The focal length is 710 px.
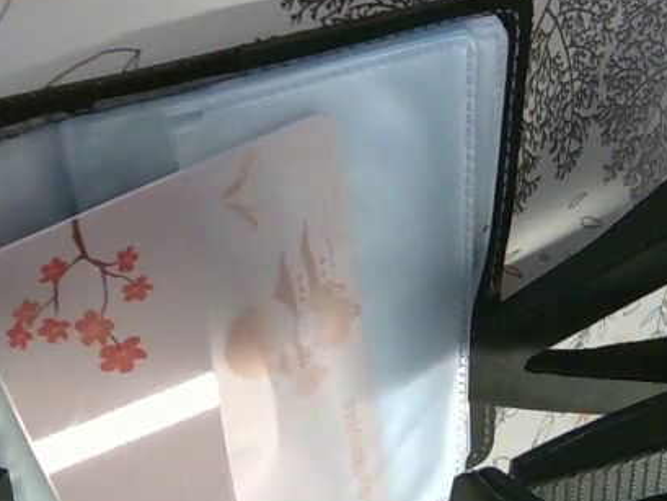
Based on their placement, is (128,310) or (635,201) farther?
(635,201)

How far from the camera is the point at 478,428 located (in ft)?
0.527

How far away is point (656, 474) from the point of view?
0.110 m

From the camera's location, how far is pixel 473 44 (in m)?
0.114

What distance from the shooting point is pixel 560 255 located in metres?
0.168

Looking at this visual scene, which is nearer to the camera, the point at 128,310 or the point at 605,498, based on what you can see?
the point at 128,310

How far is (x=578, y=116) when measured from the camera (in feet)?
0.508

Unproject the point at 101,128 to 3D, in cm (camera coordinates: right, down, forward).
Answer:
(-2.8, -1.5, 8.3)

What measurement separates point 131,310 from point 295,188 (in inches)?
1.15

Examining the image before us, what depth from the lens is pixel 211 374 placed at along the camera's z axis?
0.102 meters

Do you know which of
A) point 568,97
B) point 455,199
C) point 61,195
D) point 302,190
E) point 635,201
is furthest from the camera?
point 635,201

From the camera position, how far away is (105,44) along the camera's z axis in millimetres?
86

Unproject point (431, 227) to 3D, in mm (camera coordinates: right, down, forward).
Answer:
(16, -4, 123)

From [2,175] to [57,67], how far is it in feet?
0.052

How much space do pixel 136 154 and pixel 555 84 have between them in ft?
0.304

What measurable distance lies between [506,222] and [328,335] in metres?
0.050

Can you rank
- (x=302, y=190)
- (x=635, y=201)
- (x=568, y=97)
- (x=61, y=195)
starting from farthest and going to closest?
(x=635, y=201)
(x=568, y=97)
(x=302, y=190)
(x=61, y=195)

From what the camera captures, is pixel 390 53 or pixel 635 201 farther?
pixel 635 201

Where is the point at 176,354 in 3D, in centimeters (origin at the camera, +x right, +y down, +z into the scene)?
(-2.2, 1.5, 9.8)

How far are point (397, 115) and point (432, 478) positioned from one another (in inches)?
3.11

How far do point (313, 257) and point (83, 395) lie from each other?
0.129ft

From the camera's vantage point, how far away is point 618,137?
16.7 cm

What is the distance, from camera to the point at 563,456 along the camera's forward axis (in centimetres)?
11.3
